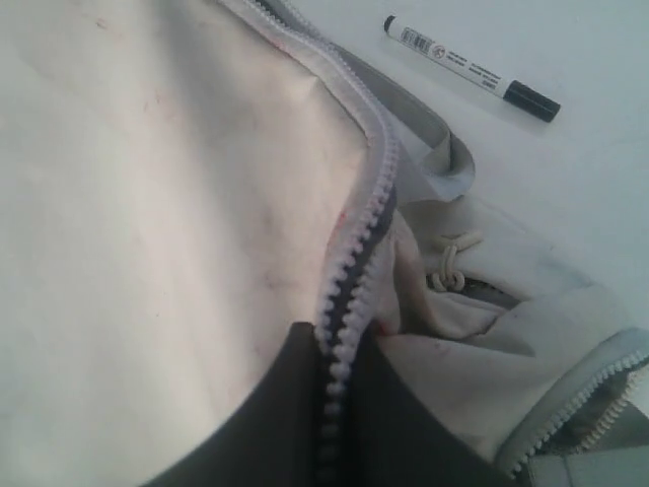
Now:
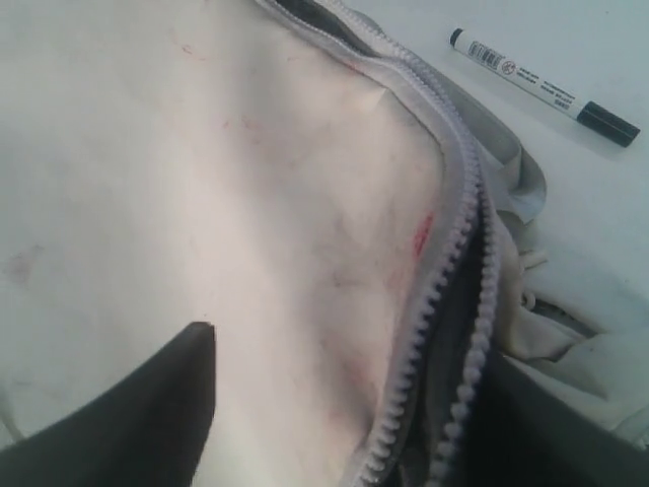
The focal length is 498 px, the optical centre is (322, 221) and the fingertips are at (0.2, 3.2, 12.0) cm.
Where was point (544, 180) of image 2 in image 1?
[472, 159]
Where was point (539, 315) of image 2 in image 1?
[463, 295]
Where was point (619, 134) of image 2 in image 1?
[542, 110]
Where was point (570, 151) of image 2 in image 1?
[498, 128]
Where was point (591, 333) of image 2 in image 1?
[515, 302]
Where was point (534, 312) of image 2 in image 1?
[460, 293]
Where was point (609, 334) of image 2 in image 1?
[532, 300]
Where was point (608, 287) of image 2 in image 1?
[533, 256]
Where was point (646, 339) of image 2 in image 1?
[566, 300]
